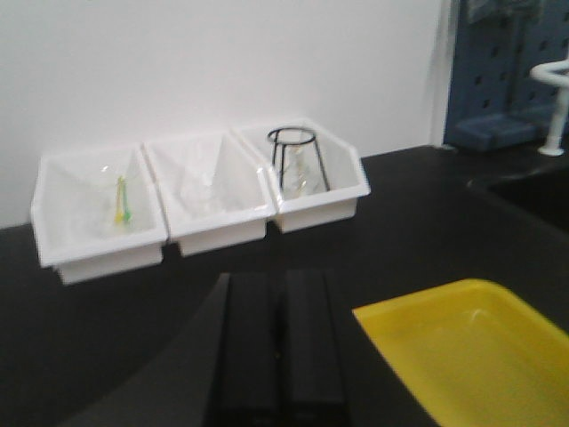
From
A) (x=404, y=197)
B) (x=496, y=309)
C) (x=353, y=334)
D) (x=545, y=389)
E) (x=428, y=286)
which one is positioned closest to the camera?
(x=353, y=334)

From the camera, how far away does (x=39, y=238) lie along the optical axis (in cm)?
55.8

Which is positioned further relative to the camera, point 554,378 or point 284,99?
point 284,99

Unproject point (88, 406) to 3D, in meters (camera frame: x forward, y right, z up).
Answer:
(0.439, -0.185, -0.209)

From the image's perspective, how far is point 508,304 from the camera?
507 millimetres

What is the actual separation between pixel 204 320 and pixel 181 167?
73.0 centimetres

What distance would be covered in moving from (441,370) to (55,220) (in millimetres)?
525

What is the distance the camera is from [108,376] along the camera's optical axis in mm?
470

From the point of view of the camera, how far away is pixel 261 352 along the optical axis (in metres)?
0.087

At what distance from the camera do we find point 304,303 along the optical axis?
0.319 feet

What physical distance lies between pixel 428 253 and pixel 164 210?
0.386 metres

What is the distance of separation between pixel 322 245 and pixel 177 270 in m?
0.218

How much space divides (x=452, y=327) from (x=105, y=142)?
596mm

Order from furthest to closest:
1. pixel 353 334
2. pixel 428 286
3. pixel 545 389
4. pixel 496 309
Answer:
pixel 428 286 > pixel 496 309 > pixel 545 389 > pixel 353 334

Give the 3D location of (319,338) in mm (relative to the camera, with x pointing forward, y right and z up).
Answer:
(87, 9, -28)

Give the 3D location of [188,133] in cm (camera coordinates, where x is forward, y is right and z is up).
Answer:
(79.5, -15.6, 11.1)

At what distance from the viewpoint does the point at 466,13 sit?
87.4cm

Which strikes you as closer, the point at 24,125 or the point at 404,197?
the point at 24,125

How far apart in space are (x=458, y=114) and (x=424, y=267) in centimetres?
49.8

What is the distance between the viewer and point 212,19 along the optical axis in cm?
72.5

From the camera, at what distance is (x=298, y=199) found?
66.6 centimetres

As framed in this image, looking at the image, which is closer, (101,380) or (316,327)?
(316,327)

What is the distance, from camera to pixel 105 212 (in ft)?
2.380
